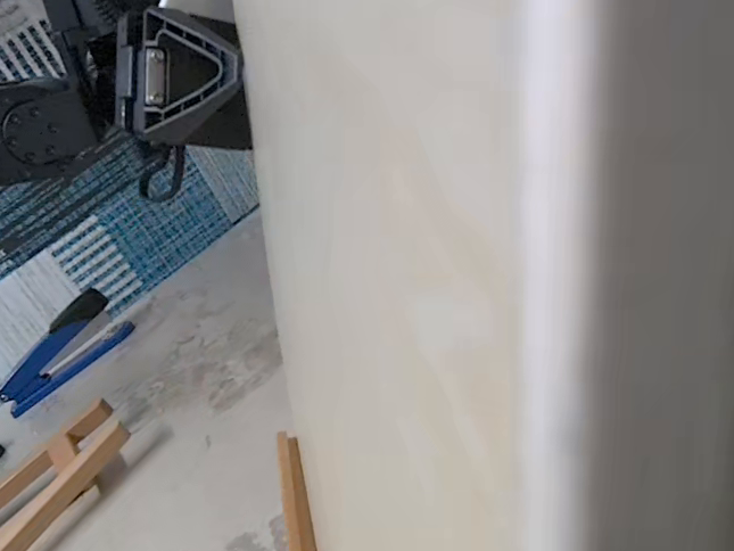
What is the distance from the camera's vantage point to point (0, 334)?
37.67 inches

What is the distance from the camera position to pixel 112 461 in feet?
1.967

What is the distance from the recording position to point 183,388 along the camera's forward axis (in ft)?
2.108

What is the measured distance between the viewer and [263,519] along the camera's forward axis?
1.413ft

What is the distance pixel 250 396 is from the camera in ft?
1.848

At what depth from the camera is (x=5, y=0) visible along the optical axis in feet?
2.992

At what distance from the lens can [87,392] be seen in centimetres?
76.9

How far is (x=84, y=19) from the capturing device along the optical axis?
1.623 feet

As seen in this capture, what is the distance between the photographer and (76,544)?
1.717 ft

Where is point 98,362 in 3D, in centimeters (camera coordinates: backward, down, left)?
(-83.0, 9.1, 29.2)
